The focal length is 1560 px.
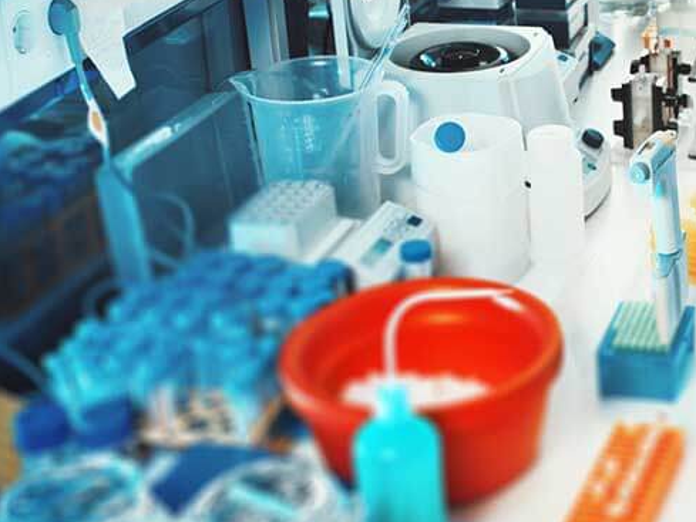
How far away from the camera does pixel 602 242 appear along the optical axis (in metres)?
2.18

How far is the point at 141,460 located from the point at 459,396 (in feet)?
1.04

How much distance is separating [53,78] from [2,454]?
33.2 inches

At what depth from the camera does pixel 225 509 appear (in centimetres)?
139

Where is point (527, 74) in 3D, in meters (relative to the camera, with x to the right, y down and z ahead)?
(0.27, -0.28, 2.35)

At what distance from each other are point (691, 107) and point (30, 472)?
4.92 feet

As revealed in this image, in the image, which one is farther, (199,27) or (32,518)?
(199,27)

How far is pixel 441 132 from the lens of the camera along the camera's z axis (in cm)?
202

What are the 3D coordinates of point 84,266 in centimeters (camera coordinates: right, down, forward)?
(-25, 0, 153)

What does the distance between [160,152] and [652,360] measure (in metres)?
0.59

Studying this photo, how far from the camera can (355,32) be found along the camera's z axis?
8.11 feet

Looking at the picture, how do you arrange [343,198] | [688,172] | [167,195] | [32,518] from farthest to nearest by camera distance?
1. [688,172]
2. [343,198]
3. [167,195]
4. [32,518]

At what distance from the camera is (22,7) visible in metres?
2.08

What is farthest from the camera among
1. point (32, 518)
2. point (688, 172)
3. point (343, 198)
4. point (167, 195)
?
point (688, 172)

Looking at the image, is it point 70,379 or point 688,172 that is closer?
point 70,379

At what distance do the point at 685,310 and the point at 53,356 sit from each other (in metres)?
0.78

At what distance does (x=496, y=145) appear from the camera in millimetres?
2005

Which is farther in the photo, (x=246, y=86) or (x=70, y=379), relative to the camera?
(x=246, y=86)

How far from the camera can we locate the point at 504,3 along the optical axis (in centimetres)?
283

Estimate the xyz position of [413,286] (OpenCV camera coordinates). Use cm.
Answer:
(7, 3, 173)

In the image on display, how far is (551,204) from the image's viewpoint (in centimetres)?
208

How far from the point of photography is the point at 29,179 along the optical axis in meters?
1.56

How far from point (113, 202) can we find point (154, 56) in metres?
0.89
